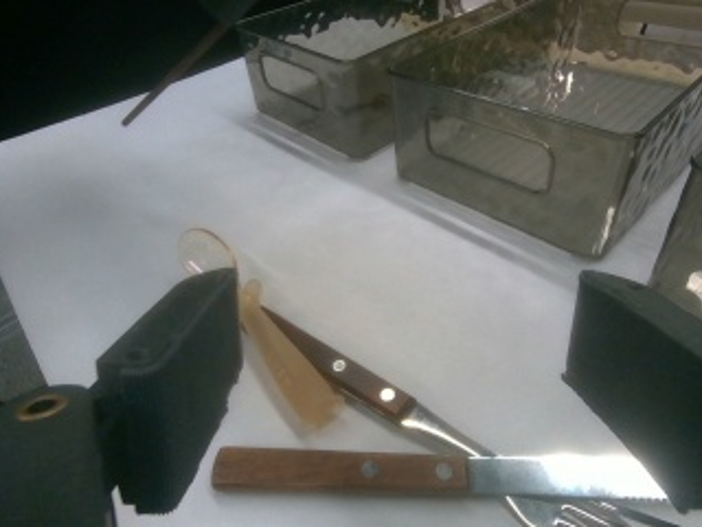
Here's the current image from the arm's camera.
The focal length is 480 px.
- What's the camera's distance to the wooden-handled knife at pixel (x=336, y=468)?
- approximately 18.0 cm
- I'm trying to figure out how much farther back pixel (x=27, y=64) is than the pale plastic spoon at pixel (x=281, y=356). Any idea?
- approximately 86.3 cm
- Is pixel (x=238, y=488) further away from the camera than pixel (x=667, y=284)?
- no
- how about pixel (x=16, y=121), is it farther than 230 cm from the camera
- no
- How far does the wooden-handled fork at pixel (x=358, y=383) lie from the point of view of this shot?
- approximately 20.9 cm
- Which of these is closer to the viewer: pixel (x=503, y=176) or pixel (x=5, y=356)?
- pixel (x=503, y=176)
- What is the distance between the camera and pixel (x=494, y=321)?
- approximately 23.7 cm
